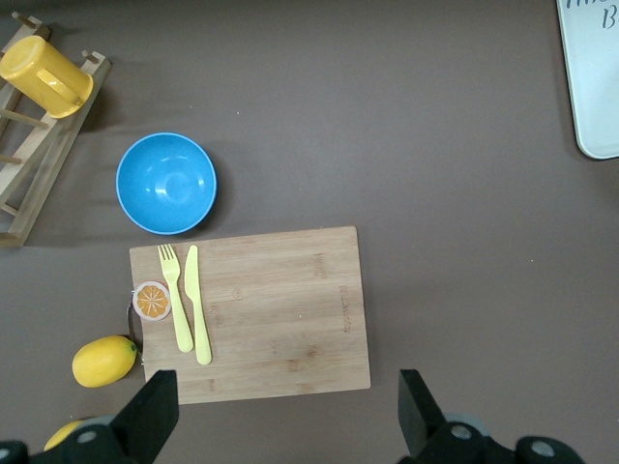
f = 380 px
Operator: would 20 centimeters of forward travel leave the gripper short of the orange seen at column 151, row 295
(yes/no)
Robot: Yes
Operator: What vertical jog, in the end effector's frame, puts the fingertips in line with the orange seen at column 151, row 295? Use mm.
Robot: 55 millimeters down
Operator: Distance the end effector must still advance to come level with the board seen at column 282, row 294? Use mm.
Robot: 369 millimeters
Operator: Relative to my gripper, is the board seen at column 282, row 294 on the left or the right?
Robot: Left
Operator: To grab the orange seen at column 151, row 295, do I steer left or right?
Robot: Left
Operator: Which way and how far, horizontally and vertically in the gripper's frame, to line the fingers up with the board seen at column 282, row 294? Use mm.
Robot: 33 millimeters left / 53 millimeters down
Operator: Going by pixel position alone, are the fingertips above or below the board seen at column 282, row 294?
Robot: Below
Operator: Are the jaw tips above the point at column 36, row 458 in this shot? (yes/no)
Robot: Yes
